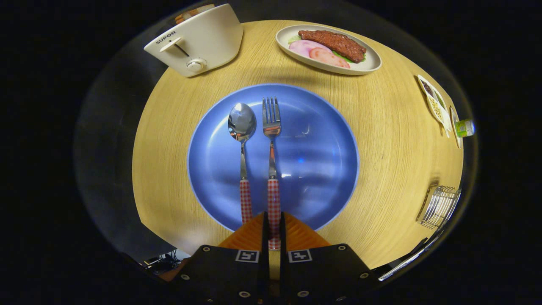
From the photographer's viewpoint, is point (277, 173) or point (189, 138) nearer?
point (277, 173)

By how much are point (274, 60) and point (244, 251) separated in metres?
0.283

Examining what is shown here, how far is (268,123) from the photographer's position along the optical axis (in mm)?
168

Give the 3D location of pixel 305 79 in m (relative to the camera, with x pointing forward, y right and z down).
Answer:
(0.176, 0.047, -0.137)

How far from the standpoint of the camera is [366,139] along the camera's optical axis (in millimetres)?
167

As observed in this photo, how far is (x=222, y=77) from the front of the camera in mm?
192

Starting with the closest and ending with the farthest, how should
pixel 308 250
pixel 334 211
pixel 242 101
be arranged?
pixel 308 250, pixel 334 211, pixel 242 101

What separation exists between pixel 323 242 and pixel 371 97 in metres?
0.233

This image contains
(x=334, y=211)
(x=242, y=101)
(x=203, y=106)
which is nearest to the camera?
(x=334, y=211)

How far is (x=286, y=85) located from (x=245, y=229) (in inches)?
6.91

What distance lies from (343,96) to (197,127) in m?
0.211

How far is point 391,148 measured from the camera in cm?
16.0

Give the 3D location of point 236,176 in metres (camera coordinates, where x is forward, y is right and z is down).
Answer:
(0.176, -0.050, 0.028)

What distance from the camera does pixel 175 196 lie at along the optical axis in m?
0.203

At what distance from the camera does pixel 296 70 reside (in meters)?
0.177

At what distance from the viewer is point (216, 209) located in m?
0.162

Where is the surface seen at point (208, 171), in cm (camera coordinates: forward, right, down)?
(17.6, -9.0, 2.1)

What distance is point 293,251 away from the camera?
0.063 metres

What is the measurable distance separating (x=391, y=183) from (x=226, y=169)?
0.254m

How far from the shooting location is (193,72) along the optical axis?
17.2 centimetres

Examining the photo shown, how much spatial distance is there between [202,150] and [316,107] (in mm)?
161

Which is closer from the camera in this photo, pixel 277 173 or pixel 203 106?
pixel 277 173

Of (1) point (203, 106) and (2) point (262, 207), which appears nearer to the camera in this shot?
(2) point (262, 207)
